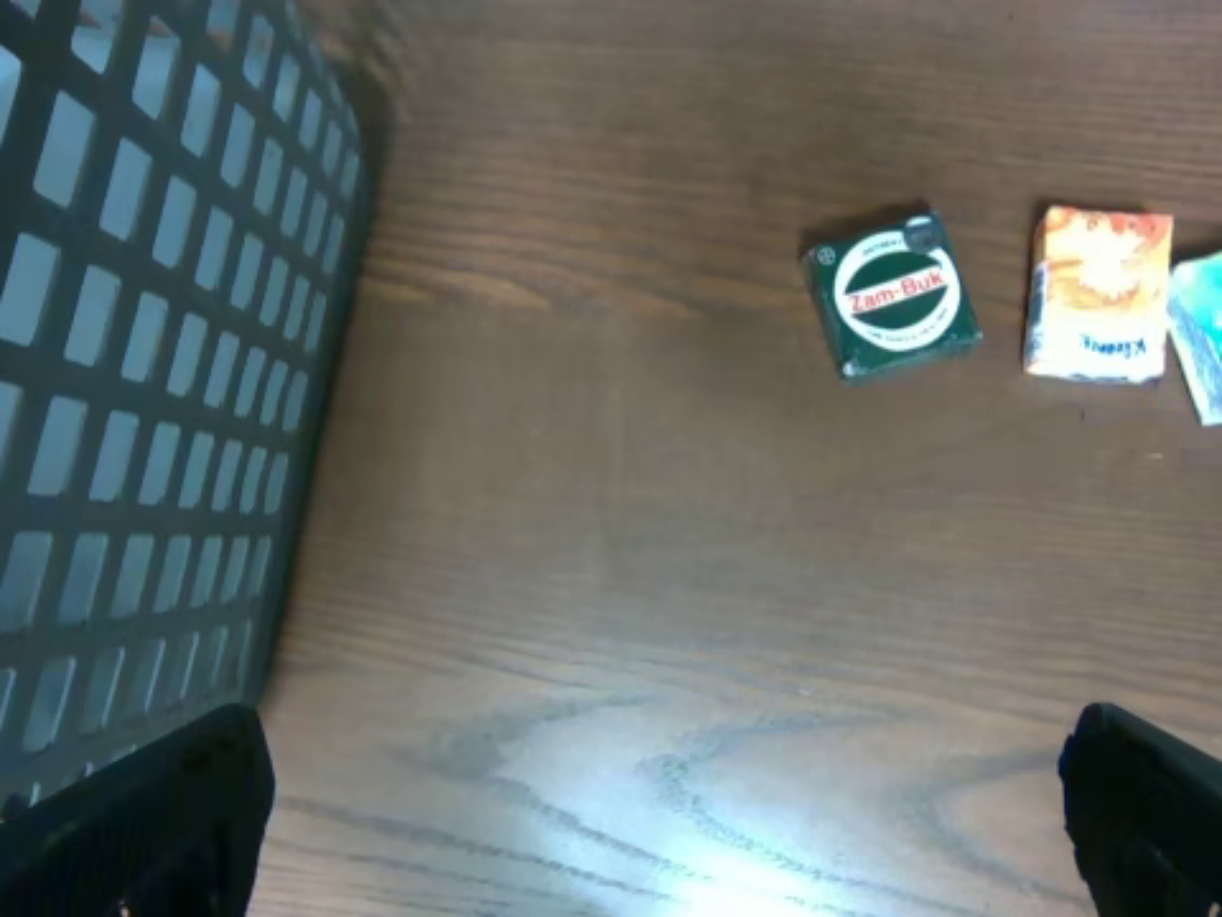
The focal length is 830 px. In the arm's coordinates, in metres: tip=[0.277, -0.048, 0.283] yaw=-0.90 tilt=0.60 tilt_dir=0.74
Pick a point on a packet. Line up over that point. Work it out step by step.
Packet: pixel (1095, 332)
Spot straight below the gripper: (683, 626)
Offset right in the picture: about 0.181 m
Offset up in the picture: about 0.130 m
Picture right, in the arm's axes = (cos(yaw), sin(yaw)) = (cos(-0.90), sin(-0.90)) = (0.622, -0.783)
Picture up, in the arm's axes = (-sin(yaw), cos(yaw)) = (0.783, 0.622)
Move = offset right * picture right + offset up * picture up = 0.181 * (0.622, -0.783) + 0.130 * (0.783, 0.622) = (0.214, -0.061) m
New position = tip + move = (0.277, -0.048) + (0.214, -0.061) = (0.491, -0.109) m
Length of the move = sqrt(0.214^2 + (-0.061)^2) = 0.223 m
Lined up to begin with (within 0.02 m)? 0.223 >= 0.02, so no
